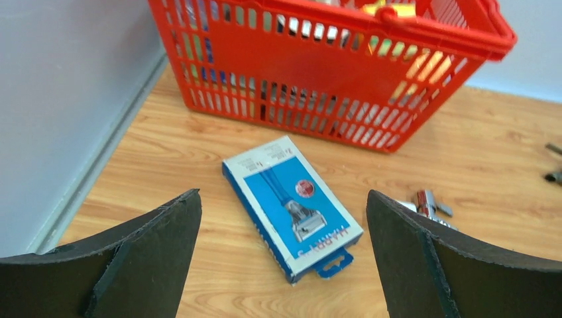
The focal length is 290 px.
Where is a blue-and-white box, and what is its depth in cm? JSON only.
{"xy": [309, 228], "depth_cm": 36.7}
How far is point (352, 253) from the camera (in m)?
0.39
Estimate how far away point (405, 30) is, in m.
0.31
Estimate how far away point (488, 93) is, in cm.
68.3
